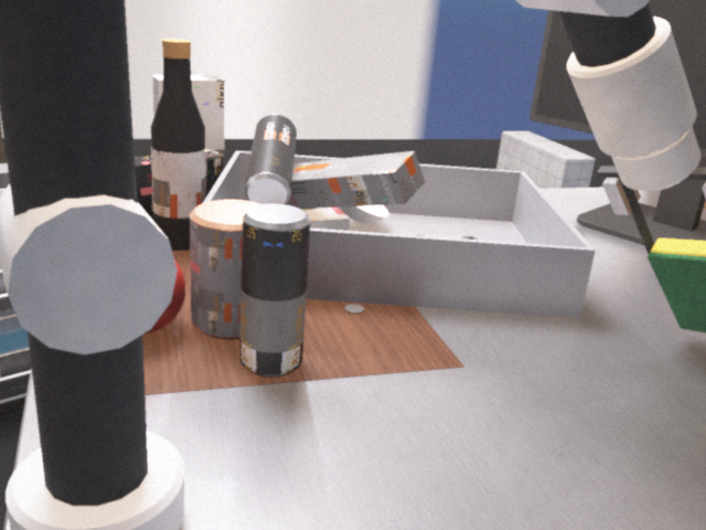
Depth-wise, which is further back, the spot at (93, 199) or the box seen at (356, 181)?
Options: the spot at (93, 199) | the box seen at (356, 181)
the box seen at (356, 181)
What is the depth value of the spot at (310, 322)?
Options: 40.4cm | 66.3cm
66.3cm
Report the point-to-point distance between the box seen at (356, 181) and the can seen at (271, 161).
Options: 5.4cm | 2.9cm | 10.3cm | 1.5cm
10.3cm
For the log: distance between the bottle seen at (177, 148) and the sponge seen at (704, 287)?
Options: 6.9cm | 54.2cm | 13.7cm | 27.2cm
54.2cm
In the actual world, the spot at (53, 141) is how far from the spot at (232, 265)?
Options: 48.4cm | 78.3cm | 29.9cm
29.9cm
